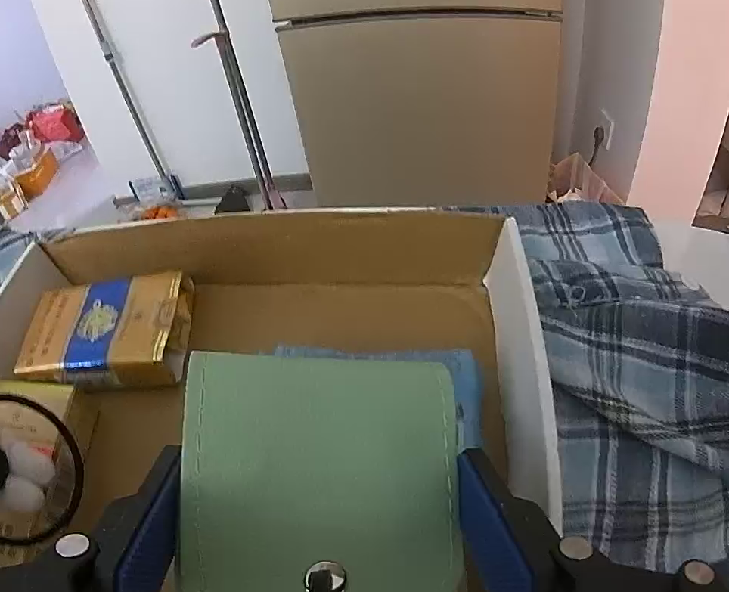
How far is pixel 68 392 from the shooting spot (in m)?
0.159

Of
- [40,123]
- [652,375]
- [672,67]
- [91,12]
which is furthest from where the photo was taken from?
[40,123]

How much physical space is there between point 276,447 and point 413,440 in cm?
3.4

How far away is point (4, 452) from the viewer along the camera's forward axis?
0.112m

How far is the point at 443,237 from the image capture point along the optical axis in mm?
190

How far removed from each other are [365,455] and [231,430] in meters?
0.033

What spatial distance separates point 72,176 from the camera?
2.004m

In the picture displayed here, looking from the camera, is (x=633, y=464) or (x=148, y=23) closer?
(x=633, y=464)

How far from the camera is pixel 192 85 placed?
1.303 metres

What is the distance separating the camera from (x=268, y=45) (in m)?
1.205

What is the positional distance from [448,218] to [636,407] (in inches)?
4.25

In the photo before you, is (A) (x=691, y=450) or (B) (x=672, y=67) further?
(B) (x=672, y=67)

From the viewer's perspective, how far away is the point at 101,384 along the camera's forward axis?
17.6 cm

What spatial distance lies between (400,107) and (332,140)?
0.513 feet

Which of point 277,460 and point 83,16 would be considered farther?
point 83,16

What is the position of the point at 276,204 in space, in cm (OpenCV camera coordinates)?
(-24.5, -26.0, 128.1)

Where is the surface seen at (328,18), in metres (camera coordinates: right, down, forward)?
(-0.052, -0.499, 0.726)

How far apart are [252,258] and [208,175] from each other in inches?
59.46

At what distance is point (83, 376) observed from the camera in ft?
0.564

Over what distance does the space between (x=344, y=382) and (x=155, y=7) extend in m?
1.457

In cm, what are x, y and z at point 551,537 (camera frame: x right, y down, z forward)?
(3.8, 4.5, 7.6)

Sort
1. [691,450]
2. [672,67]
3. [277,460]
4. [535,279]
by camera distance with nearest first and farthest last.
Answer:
[277,460] → [691,450] → [535,279] → [672,67]

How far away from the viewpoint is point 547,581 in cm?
6.5
